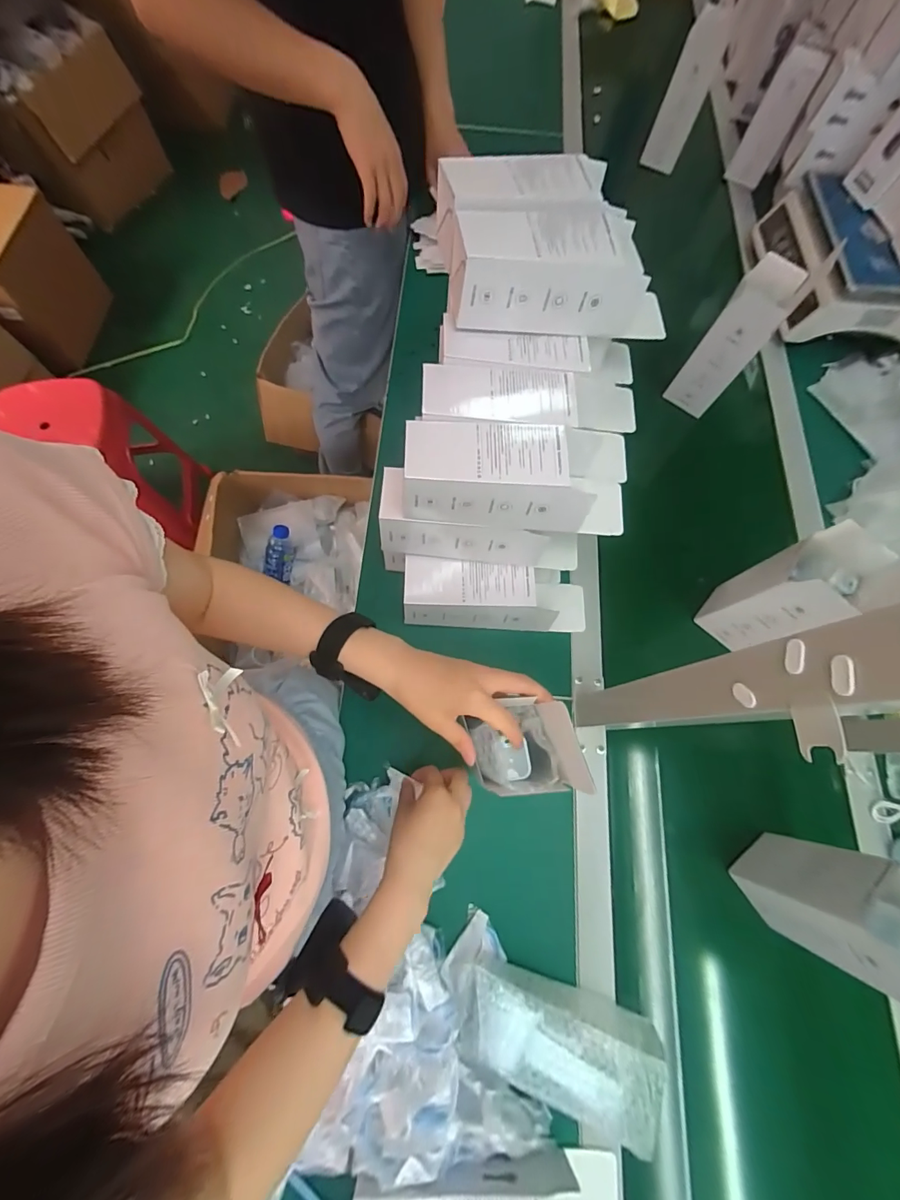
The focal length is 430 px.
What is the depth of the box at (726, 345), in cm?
64.3
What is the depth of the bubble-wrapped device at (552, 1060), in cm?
41.6
